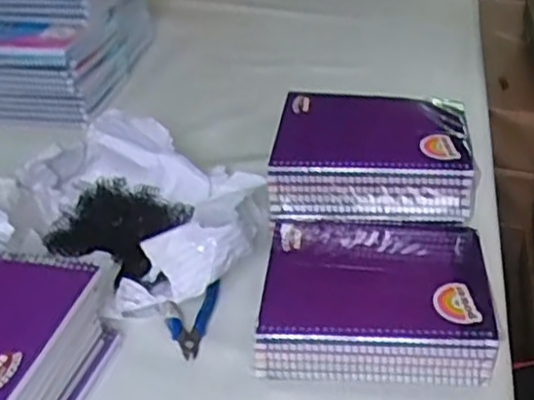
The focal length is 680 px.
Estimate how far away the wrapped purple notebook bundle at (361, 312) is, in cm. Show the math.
Endpoints: (260, 300), (495, 309)
Real size ≈ 21.5 cm
Apparent size = √((495 − 260)² + (309 − 300)²) = 235 px
Depth = focal length × real size / apparent size = 680 × 21.5 / 235 = 62.2 cm
